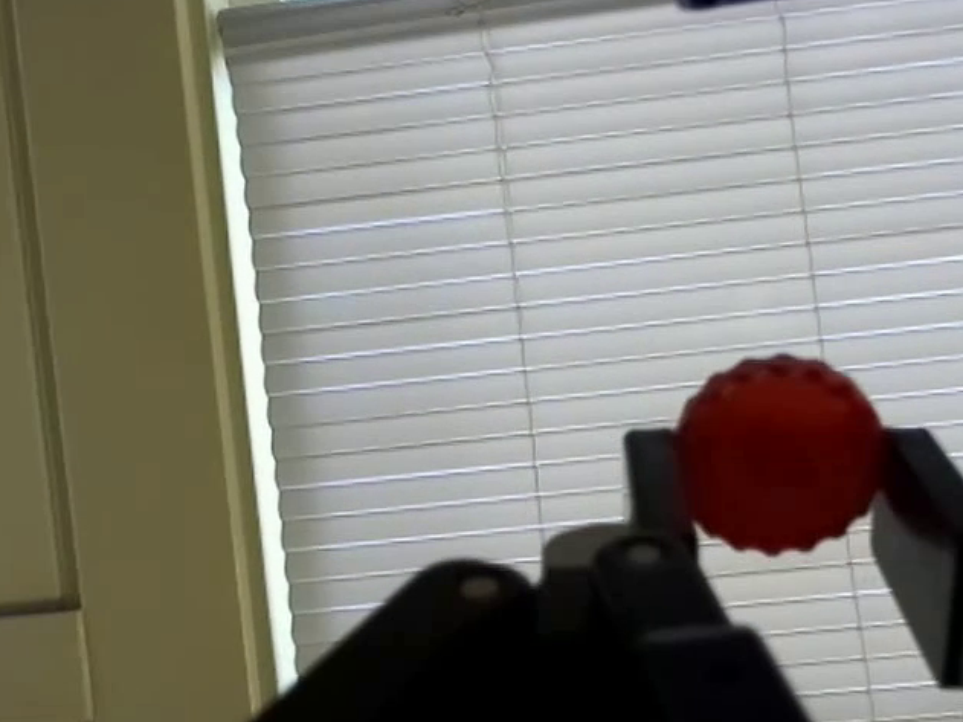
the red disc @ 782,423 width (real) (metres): 0.029
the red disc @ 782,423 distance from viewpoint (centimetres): 15.8
